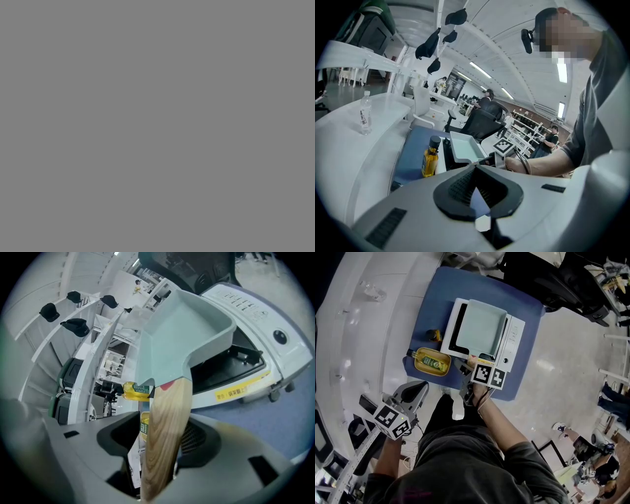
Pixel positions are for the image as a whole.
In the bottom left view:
The distance from the camera to the surface at <102, 342> is 0.52 m.
The image puts the surface at <100, 412> at a depth of 0.93 m.
The distance from the camera to the surface at <106, 315> comes out to 2.58 m.
A string stretched from the surface at <167, 320> to the surface at <106, 315> would measure 4.55 m.
The surface at <109, 326> has a depth from the camera of 0.57 m.
From where the picture was taken, the surface at <211, 386> is about 0.09 m away.
